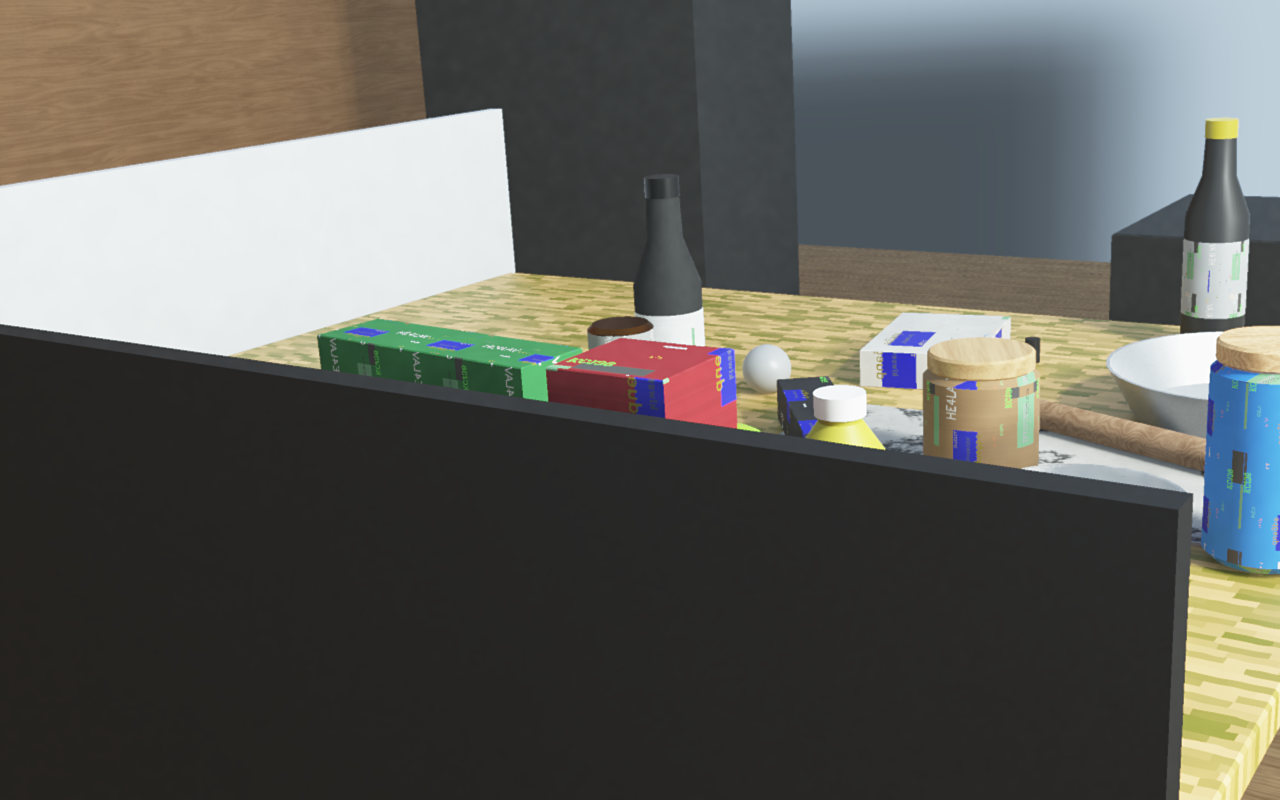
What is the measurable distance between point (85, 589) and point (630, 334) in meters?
0.434

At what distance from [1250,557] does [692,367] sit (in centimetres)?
42.4

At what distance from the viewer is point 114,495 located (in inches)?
37.23

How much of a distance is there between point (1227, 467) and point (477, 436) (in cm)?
49.6

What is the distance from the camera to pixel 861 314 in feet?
5.674

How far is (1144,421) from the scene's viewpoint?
48.97 inches

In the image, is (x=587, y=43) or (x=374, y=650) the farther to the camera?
(x=587, y=43)

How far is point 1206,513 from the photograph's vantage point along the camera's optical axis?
96.3 centimetres

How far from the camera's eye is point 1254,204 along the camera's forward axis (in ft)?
10.394

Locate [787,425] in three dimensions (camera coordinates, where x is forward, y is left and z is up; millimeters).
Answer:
(1261, -127, -22)

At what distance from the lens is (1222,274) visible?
1431mm

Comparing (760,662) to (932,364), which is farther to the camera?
(932,364)

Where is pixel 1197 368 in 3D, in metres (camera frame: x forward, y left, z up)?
(1.352, -0.515, 0.029)

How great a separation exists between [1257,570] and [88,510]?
0.762 meters

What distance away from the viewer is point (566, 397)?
76.8 cm

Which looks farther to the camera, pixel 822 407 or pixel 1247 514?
pixel 1247 514

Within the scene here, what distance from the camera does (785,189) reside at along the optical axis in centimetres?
357.9
